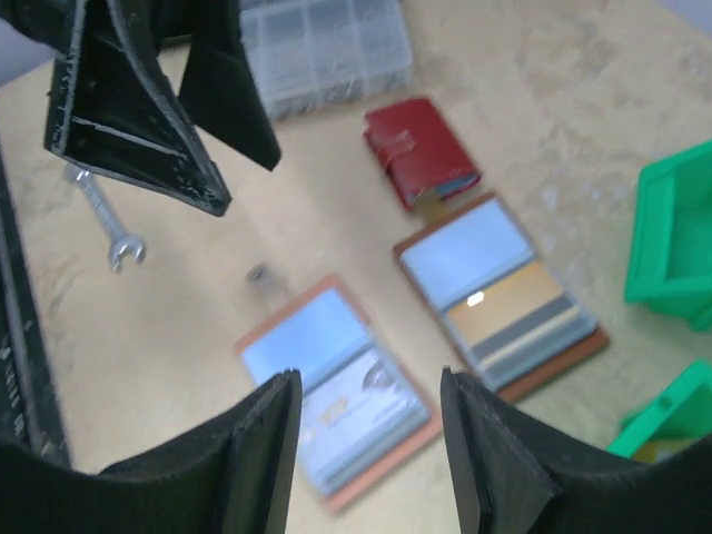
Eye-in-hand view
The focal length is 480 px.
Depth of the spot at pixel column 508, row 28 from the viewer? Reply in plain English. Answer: The distance between the lens and the spot at pixel column 508, row 28 is 51.7 centimeters.
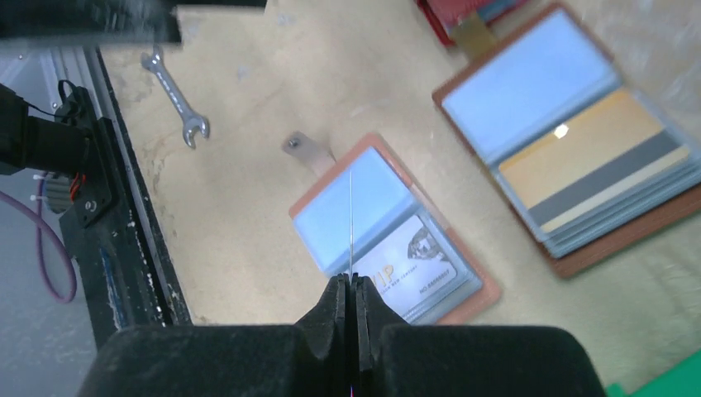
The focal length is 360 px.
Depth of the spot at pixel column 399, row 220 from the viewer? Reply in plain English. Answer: The distance between the lens and the spot at pixel column 399, row 220 is 27.2 centimeters.
